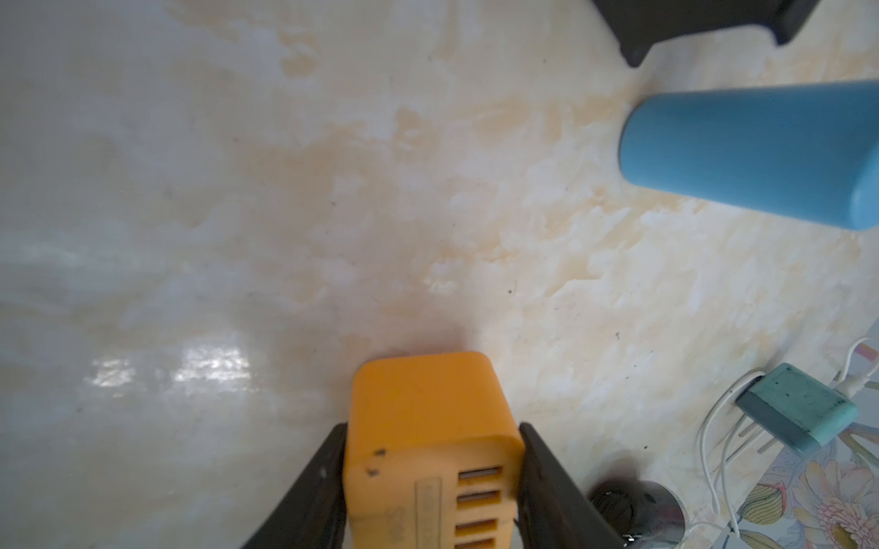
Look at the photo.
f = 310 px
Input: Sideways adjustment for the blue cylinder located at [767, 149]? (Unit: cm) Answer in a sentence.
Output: Seen from the wrist camera, the blue cylinder located at [767, 149] is offset from the fingertips by 8.0 cm to the right.
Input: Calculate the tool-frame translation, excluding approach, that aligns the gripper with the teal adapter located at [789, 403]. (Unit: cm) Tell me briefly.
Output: You'd move 25.3 cm to the right and 9.2 cm down.
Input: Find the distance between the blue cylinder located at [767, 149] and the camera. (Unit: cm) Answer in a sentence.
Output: Relative to the camera, the blue cylinder located at [767, 149] sits at a depth of 7.4 cm.
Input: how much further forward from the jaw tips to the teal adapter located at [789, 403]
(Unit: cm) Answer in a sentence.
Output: Counting only the direction the gripper points, the teal adapter located at [789, 403] is ahead of the jaw tips by 9.3 cm.
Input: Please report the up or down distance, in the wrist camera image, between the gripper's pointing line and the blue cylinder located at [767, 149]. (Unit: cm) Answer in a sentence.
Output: According to the wrist camera, the blue cylinder located at [767, 149] sits relative to the claw's center line at 7.8 cm up.
